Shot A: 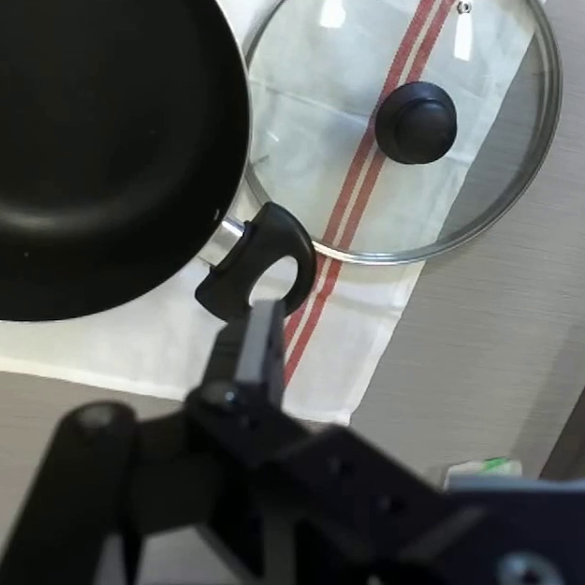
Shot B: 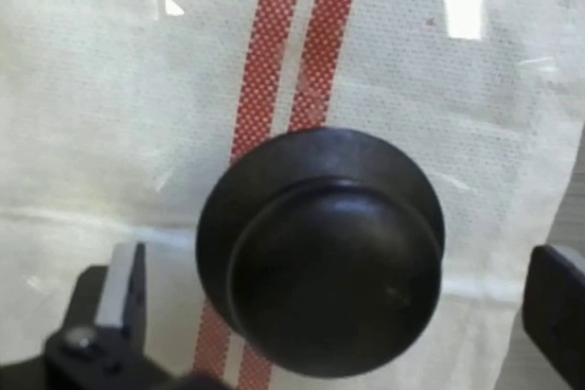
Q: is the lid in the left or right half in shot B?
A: left
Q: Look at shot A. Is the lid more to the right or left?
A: right
